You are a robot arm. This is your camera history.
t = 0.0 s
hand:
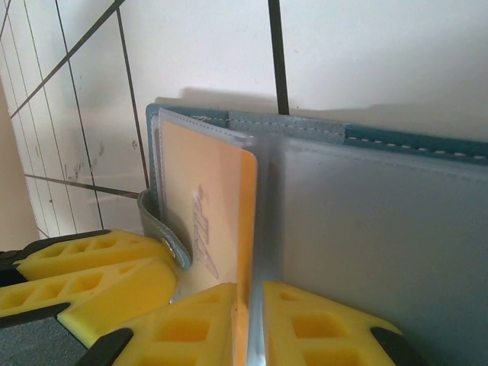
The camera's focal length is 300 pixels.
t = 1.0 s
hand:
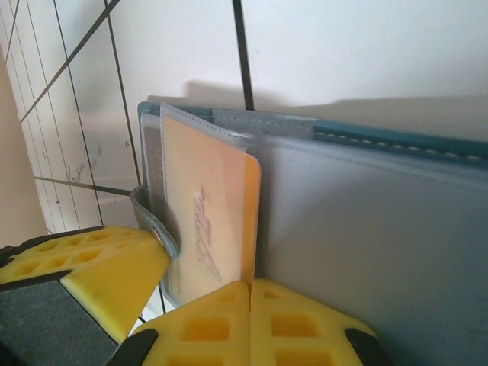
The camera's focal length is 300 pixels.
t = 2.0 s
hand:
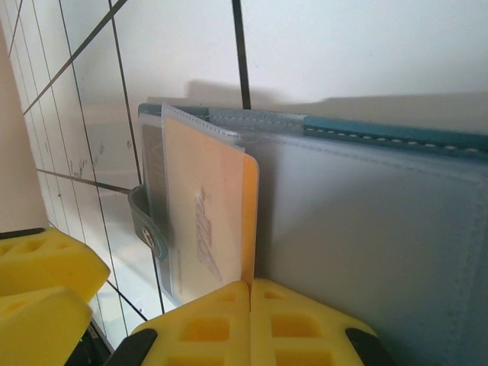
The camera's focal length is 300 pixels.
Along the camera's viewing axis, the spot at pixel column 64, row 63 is 9.8 inches out.
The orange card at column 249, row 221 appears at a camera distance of 3.2 inches.
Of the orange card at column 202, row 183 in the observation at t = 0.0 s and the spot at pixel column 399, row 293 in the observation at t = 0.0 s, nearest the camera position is the spot at pixel column 399, row 293 in the observation at t = 0.0 s.
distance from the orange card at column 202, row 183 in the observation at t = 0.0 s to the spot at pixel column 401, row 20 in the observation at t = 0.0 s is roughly 2.8 inches
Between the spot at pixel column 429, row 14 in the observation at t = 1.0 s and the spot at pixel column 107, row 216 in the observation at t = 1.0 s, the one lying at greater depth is the spot at pixel column 107, row 216 in the observation at t = 1.0 s.
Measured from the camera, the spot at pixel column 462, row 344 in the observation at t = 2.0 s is 2.1 inches away.
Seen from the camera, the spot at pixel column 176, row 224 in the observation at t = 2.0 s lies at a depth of 4.8 inches.
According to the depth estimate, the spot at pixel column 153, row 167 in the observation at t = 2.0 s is 5.2 inches from the camera.
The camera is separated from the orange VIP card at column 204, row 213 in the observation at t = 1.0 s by 3.9 inches.
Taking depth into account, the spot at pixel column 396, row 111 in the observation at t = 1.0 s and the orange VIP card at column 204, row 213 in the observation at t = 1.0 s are 2.5 inches apart.
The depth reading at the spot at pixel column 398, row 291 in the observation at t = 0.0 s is 2.6 inches.
